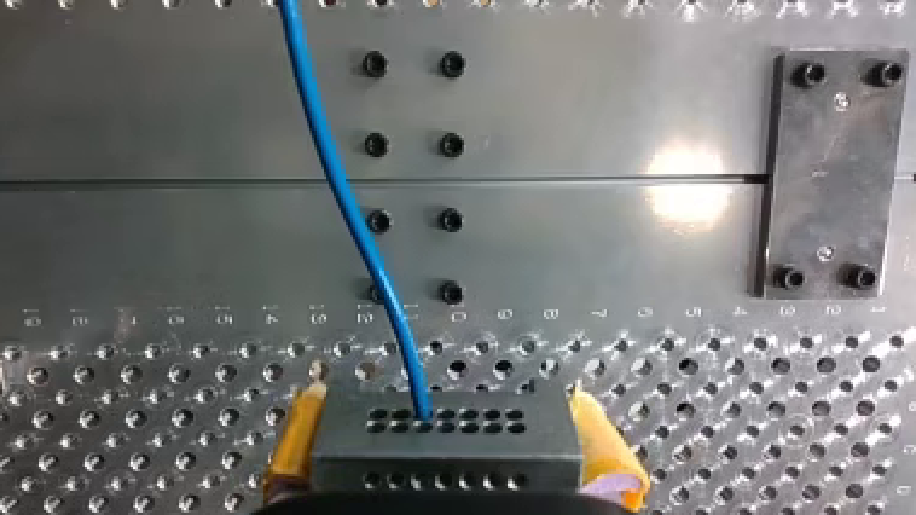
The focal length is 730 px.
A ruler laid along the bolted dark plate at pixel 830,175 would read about 9.9 cm.
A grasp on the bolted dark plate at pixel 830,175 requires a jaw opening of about 5.2 cm.
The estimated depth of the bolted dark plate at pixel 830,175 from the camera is 29.5 cm.
